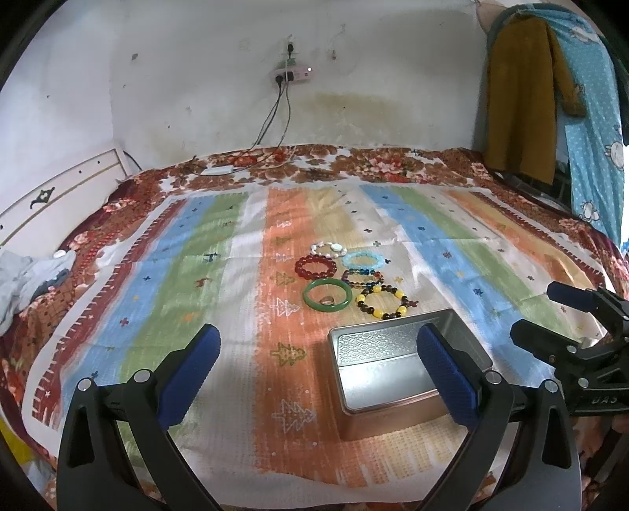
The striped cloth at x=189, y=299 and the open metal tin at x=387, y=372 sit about 30.8 cm from each other.
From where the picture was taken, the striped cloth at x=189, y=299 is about 34.3 cm away.
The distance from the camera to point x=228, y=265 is 42.2 cm.
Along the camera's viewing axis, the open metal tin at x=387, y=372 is 24.6 cm out.
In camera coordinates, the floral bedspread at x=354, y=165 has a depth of 98.1 cm.
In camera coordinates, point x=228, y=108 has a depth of 91.8 cm.
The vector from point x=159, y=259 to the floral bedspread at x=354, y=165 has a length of 83.8 cm.
